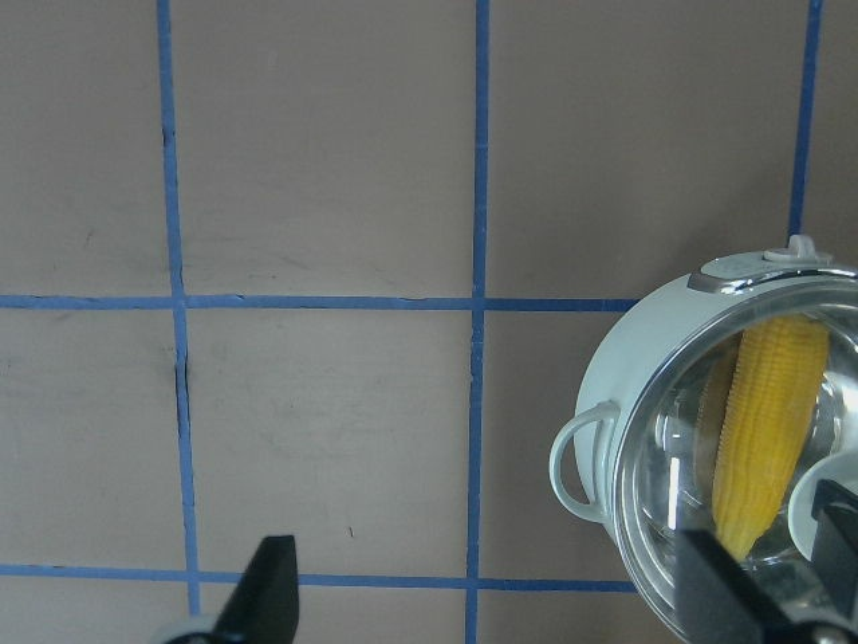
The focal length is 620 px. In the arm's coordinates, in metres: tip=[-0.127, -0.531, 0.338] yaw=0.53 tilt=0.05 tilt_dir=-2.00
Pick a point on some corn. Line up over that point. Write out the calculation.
Corn: at (782, 361)
Going straight down, the gripper lands at: (465, 338)
Gap right in the image: about 0.200 m
Gap up in the image: about 0.000 m
Image right, in the arm's axes = (cos(yaw), sin(yaw)) = (cos(0.53), sin(0.53)) = (0.863, 0.506)
Image up, in the arm's axes = (-sin(yaw), cos(yaw)) = (-0.506, 0.863)
Move = gap right * image right + gap up * image up = 0.200 * (0.863, 0.506) + 0.000 * (-0.506, 0.863) = (0.173, 0.101) m
Goal = tip + move = (-0.127, -0.531) + (0.173, 0.101) = (0.046, -0.430) m
Distance to move = sqrt(0.173^2 + 0.101^2) = 0.200 m
Already lined up (within 0.02 m)? 0.200 >= 0.02, so no
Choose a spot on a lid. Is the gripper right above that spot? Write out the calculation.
Lid: at (752, 401)
Going straight down, the gripper lands at: (465, 338)
Gap right in the image: about 0.187 m
Gap up in the image: about -0.029 m
Image right, in the arm's axes = (cos(yaw), sin(yaw)) = (cos(0.53), sin(0.53)) = (0.863, 0.506)
Image up, in the arm's axes = (-sin(yaw), cos(yaw)) = (-0.506, 0.863)
Move = gap right * image right + gap up * image up = 0.187 * (0.863, 0.506) + (-0.029) * (-0.506, 0.863) = (0.176, 0.070) m
Goal = tip + move = (-0.127, -0.531) + (0.176, 0.070) = (0.049, -0.461) m
Distance to move = sqrt(0.176^2 + 0.070^2) = 0.189 m
Lined up (within 0.02 m)? 0.189 >= 0.02, so no
